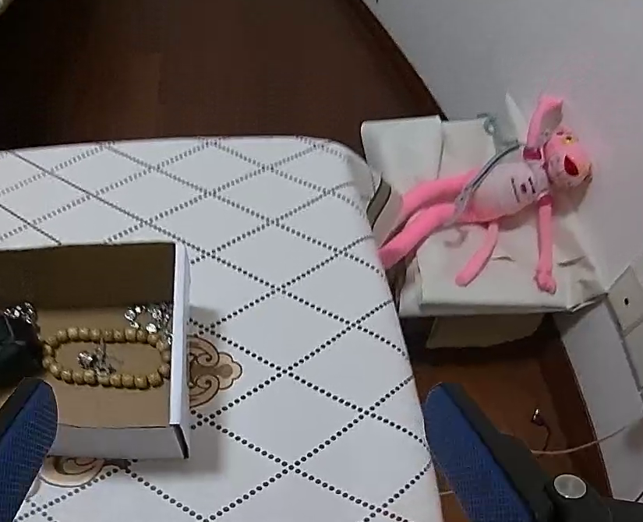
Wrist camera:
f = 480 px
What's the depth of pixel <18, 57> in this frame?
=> The camera is 50.5 inches from pixel <18, 57>.
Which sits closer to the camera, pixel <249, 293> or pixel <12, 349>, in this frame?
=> Looks like pixel <12, 349>.
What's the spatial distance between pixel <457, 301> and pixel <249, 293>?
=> I'd say 16.4 inches.
